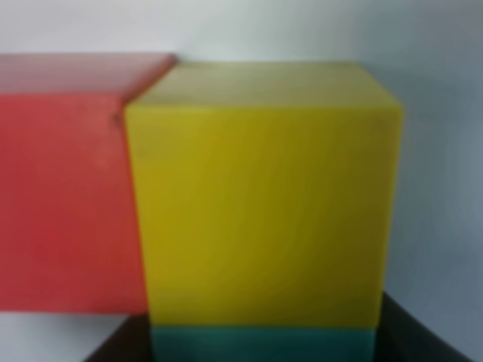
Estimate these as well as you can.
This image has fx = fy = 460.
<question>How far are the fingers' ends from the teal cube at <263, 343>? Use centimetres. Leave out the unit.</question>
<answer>2.9</answer>
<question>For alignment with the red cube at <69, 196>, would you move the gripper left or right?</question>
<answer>left</answer>
